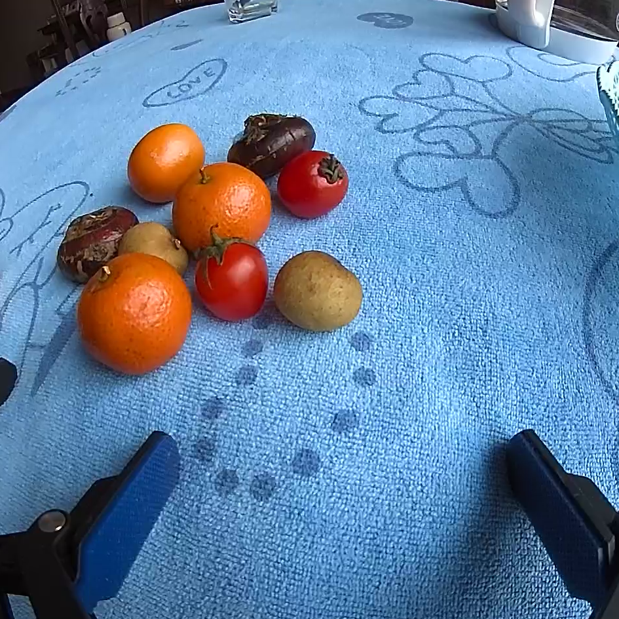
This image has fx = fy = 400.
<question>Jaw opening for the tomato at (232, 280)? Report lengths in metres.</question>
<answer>roughly 0.026 m</answer>
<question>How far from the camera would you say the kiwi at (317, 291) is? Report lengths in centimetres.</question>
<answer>roughly 12.0 cm</answer>
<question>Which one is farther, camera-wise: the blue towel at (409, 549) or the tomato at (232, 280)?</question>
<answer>the tomato</answer>
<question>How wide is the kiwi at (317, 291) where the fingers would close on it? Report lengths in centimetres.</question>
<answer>roughly 2.7 cm</answer>
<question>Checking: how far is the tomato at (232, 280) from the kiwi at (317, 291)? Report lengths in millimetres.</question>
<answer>roughly 28 mm</answer>
